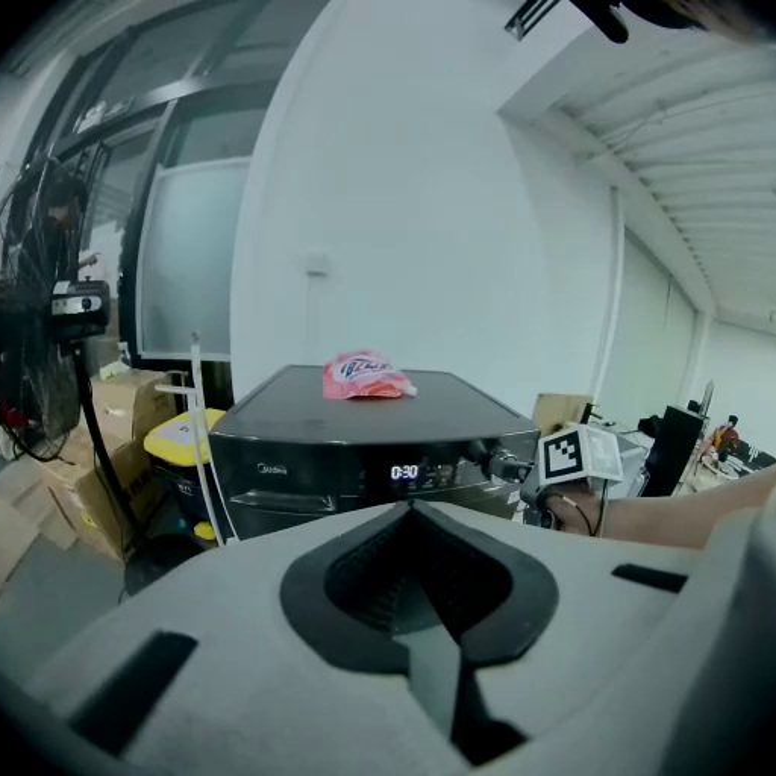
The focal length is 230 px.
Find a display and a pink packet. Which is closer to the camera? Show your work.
Display: at (400, 473), depth ≈ 33.6 cm
Pink packet: at (356, 376), depth ≈ 52.8 cm
Comparison: 33.6 < 52.8
Closer to the camera: display
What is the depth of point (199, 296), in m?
1.005
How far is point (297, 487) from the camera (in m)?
0.314
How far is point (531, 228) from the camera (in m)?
1.014
